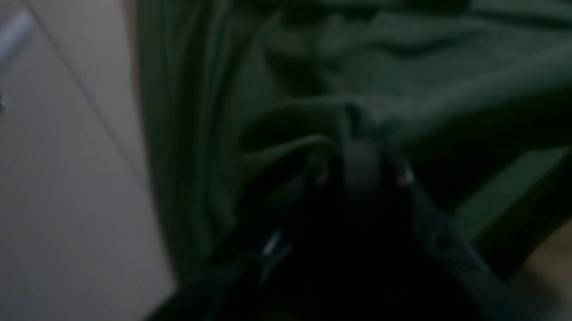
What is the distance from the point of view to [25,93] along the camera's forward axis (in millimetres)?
317

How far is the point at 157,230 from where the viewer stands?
10.96 inches

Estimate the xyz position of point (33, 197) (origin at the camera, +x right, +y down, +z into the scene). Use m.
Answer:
(-0.143, 0.022, 0.285)

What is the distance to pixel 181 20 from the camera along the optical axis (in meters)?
0.352

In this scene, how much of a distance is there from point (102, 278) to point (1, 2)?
213 millimetres

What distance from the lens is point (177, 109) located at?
31.7 centimetres

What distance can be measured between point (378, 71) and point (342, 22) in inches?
1.97

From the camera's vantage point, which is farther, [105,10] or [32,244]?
[105,10]

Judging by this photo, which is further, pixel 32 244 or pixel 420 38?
pixel 420 38

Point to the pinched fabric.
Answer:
(346,132)

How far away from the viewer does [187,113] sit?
0.316 meters

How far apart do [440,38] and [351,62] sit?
0.270ft

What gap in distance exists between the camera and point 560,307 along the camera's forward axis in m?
0.263

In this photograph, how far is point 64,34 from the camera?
34.2 centimetres

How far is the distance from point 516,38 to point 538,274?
20.7 centimetres

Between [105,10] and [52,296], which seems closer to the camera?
[52,296]

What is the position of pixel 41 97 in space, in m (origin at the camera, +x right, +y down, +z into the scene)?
(-0.151, -0.039, 0.317)

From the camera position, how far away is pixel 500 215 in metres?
0.285
